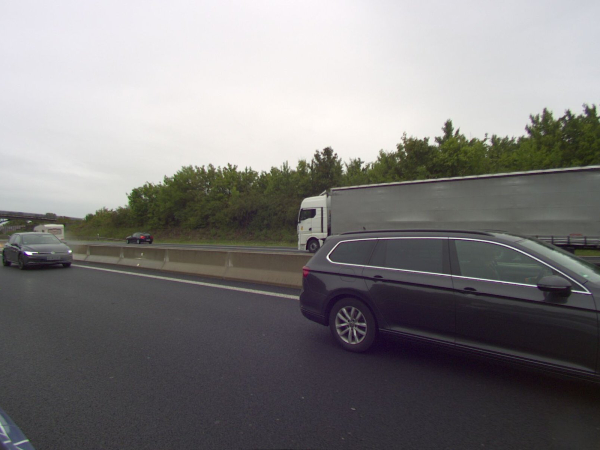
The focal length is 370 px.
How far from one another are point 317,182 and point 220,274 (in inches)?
1248

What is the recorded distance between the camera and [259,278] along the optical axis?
10.2 metres

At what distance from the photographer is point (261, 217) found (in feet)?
144

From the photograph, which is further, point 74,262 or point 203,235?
point 203,235

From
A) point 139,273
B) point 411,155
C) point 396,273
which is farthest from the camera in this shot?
point 411,155

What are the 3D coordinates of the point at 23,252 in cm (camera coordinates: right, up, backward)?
(-1126, -109, -1485)

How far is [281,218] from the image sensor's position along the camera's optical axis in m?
41.6

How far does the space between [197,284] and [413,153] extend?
2910 cm

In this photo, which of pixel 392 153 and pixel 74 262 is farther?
pixel 392 153

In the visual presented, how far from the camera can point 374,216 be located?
70.6 ft

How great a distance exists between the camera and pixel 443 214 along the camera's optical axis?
19097mm

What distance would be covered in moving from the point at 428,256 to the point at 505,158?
31.4 meters

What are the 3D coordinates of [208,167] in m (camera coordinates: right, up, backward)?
(-13.69, 8.33, -55.22)

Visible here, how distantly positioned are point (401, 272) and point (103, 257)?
16.1m

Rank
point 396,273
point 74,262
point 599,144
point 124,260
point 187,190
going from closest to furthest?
1. point 396,273
2. point 124,260
3. point 74,262
4. point 599,144
5. point 187,190

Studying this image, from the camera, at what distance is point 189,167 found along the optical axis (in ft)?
189

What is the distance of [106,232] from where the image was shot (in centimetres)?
7052

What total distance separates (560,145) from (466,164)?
6.68 m

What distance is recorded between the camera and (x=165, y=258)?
43.9ft

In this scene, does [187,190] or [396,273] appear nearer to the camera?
[396,273]

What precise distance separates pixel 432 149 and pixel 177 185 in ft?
124

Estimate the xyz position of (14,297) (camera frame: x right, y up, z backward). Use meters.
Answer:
(-6.44, -1.60, -8.23)

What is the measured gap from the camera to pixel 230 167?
51590mm
